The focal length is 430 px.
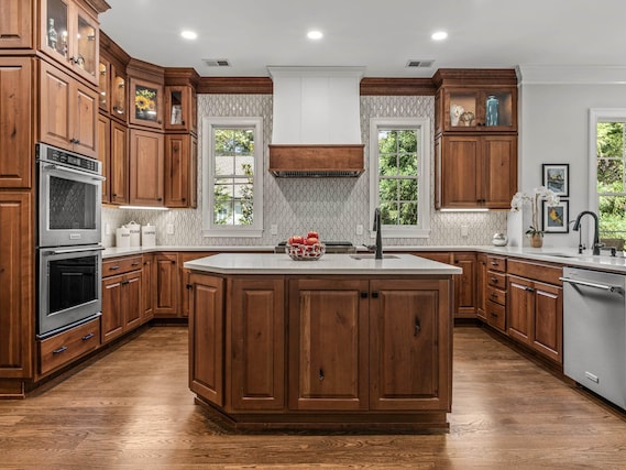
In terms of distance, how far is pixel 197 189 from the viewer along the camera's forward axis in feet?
18.5

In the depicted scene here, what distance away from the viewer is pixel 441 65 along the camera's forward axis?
16.5 ft

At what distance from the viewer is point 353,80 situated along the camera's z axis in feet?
16.8

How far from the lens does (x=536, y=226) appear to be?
4817mm

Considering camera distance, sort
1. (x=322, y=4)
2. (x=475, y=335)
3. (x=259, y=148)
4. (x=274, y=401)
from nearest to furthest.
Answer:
(x=274, y=401), (x=322, y=4), (x=475, y=335), (x=259, y=148)

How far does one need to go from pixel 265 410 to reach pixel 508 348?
2783 mm

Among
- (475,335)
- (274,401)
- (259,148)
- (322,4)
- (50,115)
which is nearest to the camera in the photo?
(274,401)

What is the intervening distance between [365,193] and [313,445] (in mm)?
3773

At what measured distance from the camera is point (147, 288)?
491 cm

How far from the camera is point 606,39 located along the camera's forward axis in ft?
13.9

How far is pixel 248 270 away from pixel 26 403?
5.92 feet

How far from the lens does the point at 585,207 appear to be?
16.5 ft

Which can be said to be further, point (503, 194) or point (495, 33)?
point (503, 194)

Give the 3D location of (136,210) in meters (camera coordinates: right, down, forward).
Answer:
(-2.26, -0.31, 5.65)

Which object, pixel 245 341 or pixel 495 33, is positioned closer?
pixel 245 341

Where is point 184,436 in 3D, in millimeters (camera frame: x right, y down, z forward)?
(-695, 1088, 2365)

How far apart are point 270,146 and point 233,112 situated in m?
1.02

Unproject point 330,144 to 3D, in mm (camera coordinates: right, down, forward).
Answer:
(201, -1022, 4906)

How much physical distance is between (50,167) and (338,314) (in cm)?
219

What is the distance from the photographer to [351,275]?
2.39 meters

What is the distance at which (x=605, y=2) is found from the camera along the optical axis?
356cm

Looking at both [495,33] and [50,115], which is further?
[495,33]

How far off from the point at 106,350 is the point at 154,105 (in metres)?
2.86
